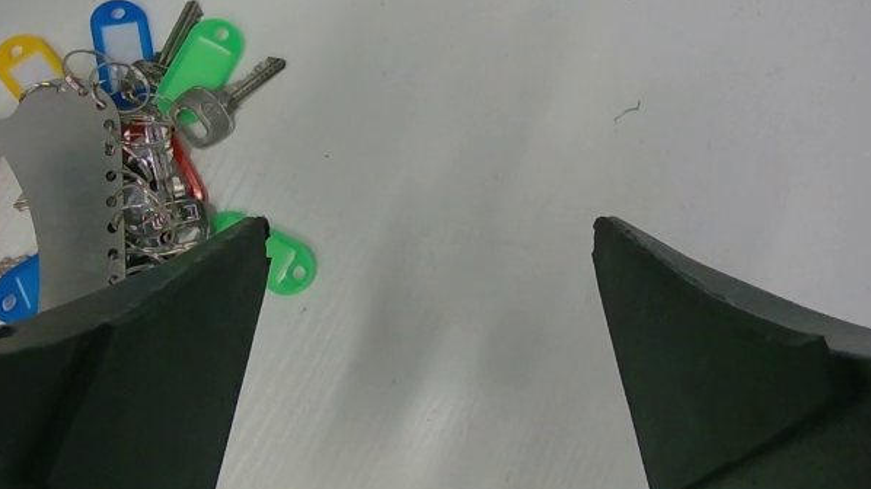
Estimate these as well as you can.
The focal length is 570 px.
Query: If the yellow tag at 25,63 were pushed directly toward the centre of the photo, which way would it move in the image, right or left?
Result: Right
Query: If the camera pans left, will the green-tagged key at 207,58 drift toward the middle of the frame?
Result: Yes
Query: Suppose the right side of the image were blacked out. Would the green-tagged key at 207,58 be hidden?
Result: No
